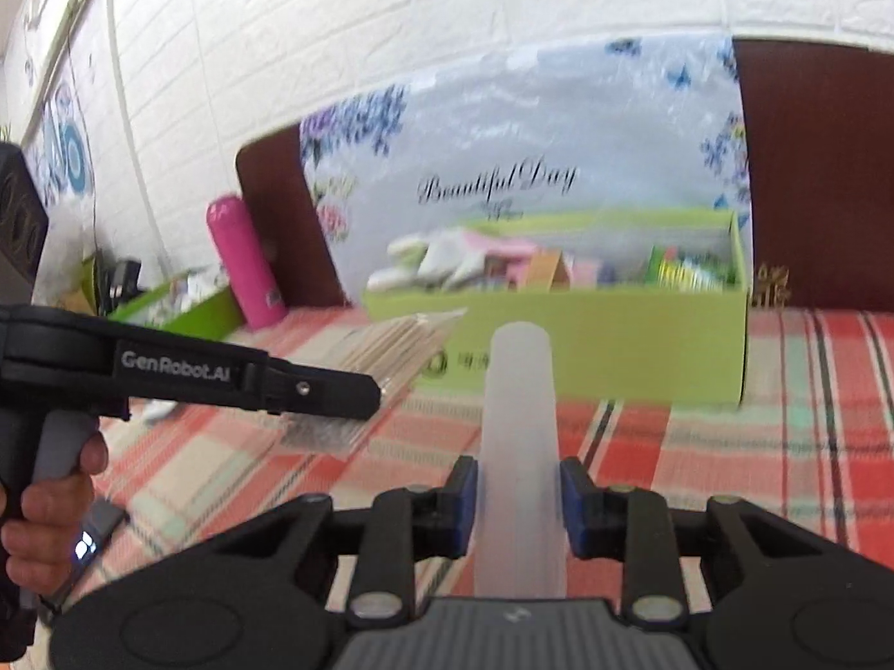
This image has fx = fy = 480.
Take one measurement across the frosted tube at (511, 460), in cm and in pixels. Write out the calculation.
Actual size ≈ 2.3 cm
Edges: (479, 460), (558, 460)
Size in the image = 558 - 479 = 79 px
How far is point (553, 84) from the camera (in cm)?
37.6
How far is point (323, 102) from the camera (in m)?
0.491
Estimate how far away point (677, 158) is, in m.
0.371
